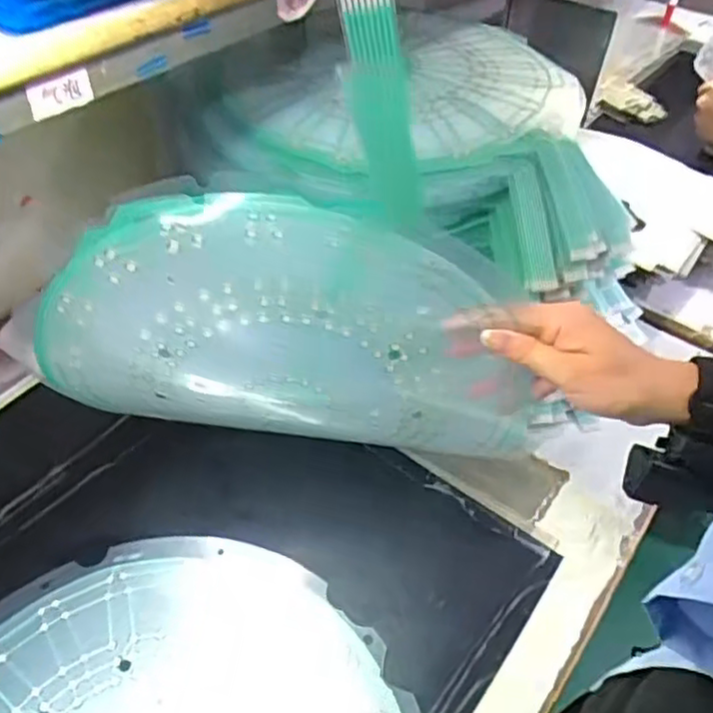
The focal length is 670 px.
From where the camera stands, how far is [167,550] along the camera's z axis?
1.779 ft

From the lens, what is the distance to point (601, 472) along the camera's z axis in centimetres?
61.1

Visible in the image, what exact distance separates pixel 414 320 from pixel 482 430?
127 millimetres

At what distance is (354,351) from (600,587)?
30.5 cm

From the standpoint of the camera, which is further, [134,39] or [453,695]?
[453,695]

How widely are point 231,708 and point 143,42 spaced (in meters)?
0.439

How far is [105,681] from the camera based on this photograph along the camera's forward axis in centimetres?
47.4

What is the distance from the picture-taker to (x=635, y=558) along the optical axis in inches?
21.75

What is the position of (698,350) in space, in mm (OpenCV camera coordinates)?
(377, -7, 735)

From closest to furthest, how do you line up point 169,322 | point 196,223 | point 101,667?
point 196,223, point 169,322, point 101,667

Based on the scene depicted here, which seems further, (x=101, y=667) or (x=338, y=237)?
(x=101, y=667)

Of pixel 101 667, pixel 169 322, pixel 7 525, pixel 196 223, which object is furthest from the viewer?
pixel 7 525

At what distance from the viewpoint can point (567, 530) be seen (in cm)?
57.5

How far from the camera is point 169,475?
595 millimetres

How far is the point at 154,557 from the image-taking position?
538mm

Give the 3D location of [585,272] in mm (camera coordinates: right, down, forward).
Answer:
(193, -71, 561)

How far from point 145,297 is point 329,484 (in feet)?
0.848

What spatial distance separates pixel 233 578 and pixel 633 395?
1.090 ft

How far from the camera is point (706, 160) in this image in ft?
3.229

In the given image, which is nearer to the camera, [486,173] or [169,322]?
[169,322]

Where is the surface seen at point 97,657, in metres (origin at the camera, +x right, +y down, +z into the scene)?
(-0.188, 0.219, 0.483)

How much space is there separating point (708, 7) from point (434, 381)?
1429mm

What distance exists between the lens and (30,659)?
1.576 feet
